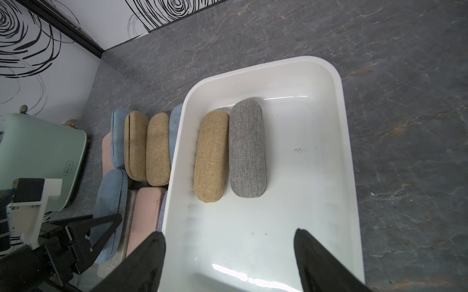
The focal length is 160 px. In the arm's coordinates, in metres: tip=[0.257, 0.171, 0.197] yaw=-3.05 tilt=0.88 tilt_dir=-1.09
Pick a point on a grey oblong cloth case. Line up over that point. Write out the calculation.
Grey oblong cloth case: at (247, 162)
Where the gripper would land: (279, 219)
Offset right in the picture ≈ -0.035 m
Offset up in the picture ≈ 0.078 m
Picture right, in the arm's axes = (cos(yaw), sin(yaw)) = (cos(-3.05), sin(-3.05)) = (-0.996, -0.091)
Picture up, in the arm's axes = (-sin(yaw), cos(yaw)) = (0.091, -0.996)
Move = offset right · picture right + offset up · picture up = -0.035 · (-0.996, -0.091) + 0.078 · (0.091, -0.996) = (0.042, -0.075) m
Target = tip + move = (0.257, 0.171) + (0.042, -0.075) = (0.299, 0.096) m
Distance to move = √(0.042² + (-0.075)²) = 0.086 m
Already lined up (within 0.02 m)? 0.086 ≥ 0.02, so no
